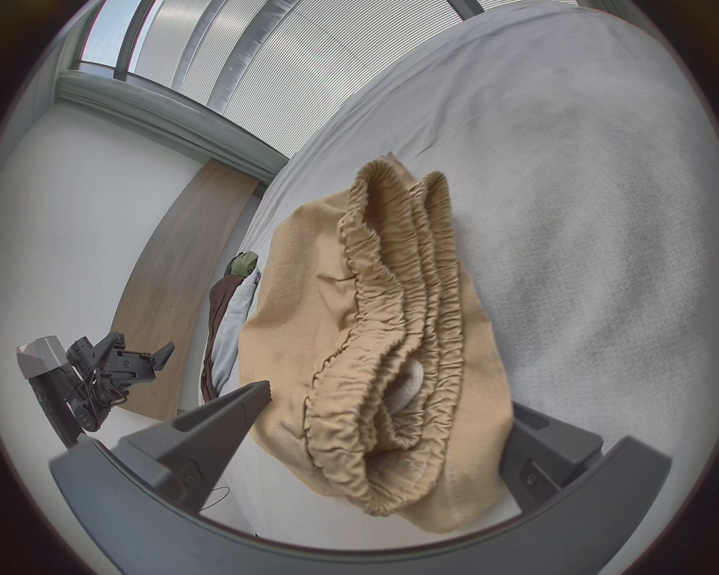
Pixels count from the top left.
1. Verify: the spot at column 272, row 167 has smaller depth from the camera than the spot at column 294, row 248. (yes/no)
no
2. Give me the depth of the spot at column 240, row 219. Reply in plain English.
Measured from the camera, the spot at column 240, row 219 is 1.043 metres away.
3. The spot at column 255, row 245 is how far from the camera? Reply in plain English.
Measured from the camera, the spot at column 255, row 245 is 0.587 metres away.
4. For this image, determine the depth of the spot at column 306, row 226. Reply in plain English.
From the viewpoint of this photo, the spot at column 306, row 226 is 0.164 metres away.
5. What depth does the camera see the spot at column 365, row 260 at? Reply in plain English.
By my estimate, the spot at column 365, row 260 is 0.088 metres from the camera.
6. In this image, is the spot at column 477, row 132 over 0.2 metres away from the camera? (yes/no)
no
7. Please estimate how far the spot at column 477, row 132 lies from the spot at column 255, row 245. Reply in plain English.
The segment joining the spot at column 477, row 132 and the spot at column 255, row 245 has a length of 0.642 metres.
